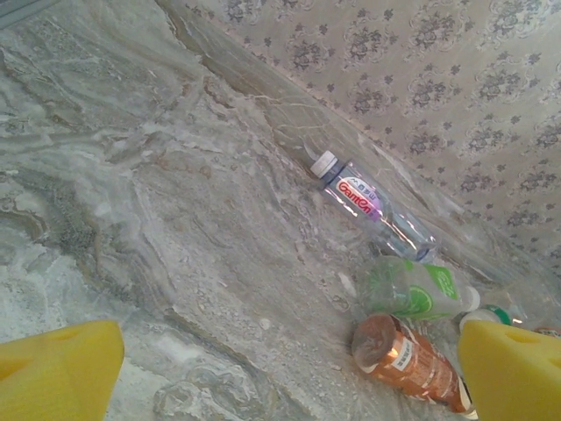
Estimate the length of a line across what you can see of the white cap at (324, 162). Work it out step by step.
Physical span ~ 3.2 cm
Edge pixels: (314, 174), (333, 154)
Span in the image = sqrt((333 - 314)**2 + (174 - 154)**2) = 28 px
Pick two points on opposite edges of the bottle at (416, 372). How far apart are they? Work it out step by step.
Physical span ~ 5.0 cm
Edge pixels: (406, 393), (431, 345)
Span in the image = sqrt((431 - 406)**2 + (393 - 345)**2) = 54 px
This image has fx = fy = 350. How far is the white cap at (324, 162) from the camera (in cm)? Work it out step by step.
Distance = focal length * physical span / span in the image = 350 * 3.2 / 28 = 40.0 cm
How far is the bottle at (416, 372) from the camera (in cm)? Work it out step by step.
Distance = focal length * physical span / span in the image = 350 * 5.0 / 54 = 32.4 cm
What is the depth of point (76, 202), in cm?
29.0
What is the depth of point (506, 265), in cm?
56.4
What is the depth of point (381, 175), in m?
0.513
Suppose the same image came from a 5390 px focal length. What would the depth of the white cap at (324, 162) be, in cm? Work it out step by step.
Distance = focal length * physical span / span in the image = 5390 * 3.2 / 28 = 616.0 cm
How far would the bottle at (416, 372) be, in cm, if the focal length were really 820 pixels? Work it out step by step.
Distance = focal length * physical span / span in the image = 820 * 5.0 / 54 = 75.9 cm
